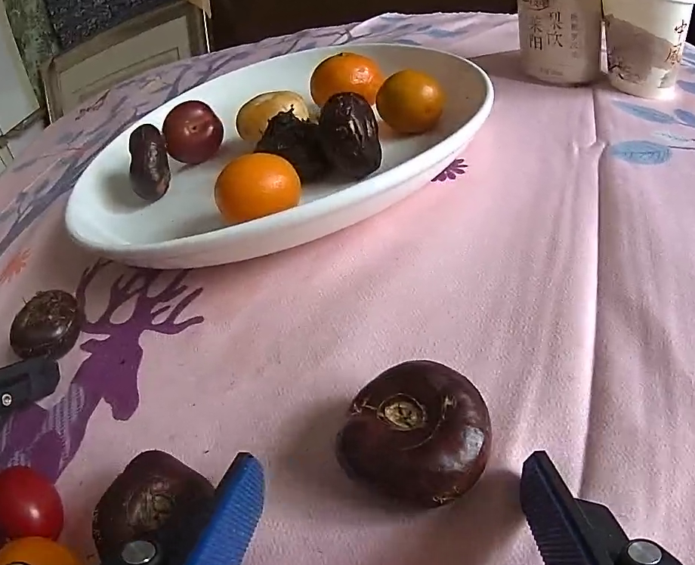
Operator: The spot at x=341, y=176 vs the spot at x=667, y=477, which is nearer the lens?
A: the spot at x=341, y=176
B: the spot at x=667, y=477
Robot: B
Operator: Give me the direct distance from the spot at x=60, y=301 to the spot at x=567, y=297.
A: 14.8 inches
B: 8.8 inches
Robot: B
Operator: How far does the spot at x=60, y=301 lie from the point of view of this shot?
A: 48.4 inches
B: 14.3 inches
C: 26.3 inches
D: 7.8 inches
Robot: D
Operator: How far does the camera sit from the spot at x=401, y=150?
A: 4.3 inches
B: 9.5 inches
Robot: B
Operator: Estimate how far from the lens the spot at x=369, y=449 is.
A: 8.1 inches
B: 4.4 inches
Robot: B
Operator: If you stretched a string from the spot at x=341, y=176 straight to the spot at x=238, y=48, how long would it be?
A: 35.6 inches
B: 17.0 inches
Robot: B
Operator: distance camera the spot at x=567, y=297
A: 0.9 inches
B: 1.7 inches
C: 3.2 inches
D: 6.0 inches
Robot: D
